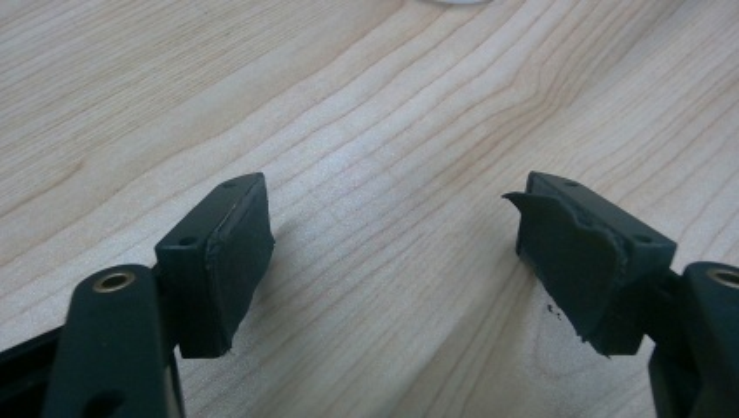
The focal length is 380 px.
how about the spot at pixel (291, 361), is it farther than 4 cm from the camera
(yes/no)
Yes.
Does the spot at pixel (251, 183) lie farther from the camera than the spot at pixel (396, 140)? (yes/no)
No.
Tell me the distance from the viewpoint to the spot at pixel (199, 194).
11.4 cm.
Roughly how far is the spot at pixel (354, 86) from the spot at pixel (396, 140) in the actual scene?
2.6 cm.
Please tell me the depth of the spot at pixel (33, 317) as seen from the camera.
9.9 cm.
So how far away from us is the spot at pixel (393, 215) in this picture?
11.2 cm.
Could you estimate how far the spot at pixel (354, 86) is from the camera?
13.1 cm.
